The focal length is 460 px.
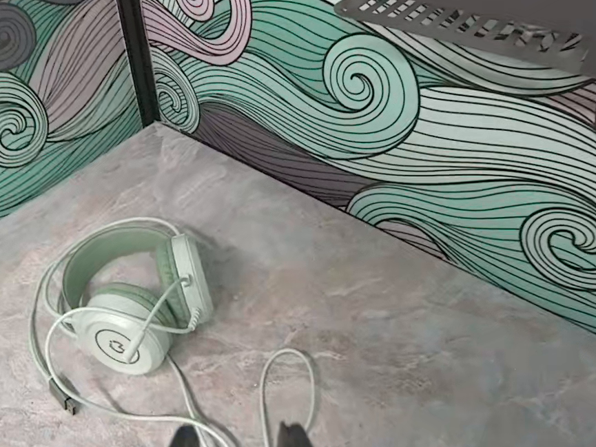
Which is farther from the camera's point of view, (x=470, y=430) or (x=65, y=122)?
(x=65, y=122)

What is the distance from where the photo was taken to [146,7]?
77.2cm

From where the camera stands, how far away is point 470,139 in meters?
0.578

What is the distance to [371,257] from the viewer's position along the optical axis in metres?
0.659

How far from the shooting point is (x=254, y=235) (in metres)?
0.682

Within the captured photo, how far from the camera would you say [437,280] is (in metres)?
0.636

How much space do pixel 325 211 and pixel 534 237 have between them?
26.7 centimetres

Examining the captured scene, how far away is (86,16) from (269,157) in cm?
38.4

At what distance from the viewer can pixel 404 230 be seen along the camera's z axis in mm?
703

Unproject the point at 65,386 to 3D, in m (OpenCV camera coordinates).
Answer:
(-0.262, 0.171, 0.508)

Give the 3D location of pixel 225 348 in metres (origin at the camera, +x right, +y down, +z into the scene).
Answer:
(-0.087, 0.136, 0.552)

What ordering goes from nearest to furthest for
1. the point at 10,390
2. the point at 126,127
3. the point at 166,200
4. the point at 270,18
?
the point at 10,390
the point at 270,18
the point at 166,200
the point at 126,127

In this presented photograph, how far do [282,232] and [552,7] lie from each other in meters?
0.441

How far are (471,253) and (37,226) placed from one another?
0.630 meters

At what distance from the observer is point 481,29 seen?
0.345 metres

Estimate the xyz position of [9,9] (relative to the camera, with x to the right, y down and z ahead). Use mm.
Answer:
(-429, -298, 619)

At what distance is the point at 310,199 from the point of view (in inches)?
29.03

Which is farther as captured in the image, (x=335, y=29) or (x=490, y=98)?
(x=335, y=29)

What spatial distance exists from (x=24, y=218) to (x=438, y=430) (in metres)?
0.631

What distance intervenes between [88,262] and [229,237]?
0.652 ft

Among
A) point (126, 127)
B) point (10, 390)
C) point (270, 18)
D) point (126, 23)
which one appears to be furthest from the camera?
point (126, 127)

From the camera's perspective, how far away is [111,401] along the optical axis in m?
0.501

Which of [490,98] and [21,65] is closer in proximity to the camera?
[490,98]
